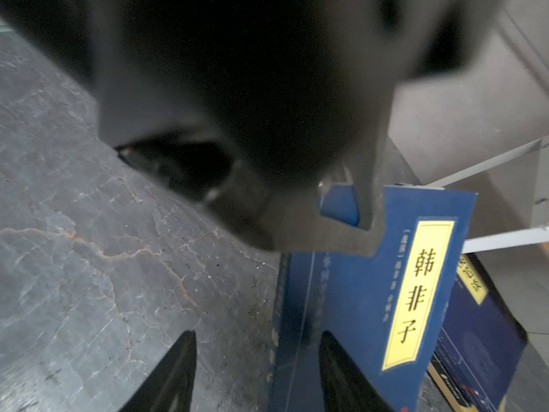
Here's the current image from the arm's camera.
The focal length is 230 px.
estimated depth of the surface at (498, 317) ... 13.3 inches
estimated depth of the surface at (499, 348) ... 12.6 inches
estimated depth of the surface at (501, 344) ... 12.8 inches
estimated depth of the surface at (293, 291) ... 3.5 inches
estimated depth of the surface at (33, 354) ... 6.6 inches
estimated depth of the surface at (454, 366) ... 11.6 inches
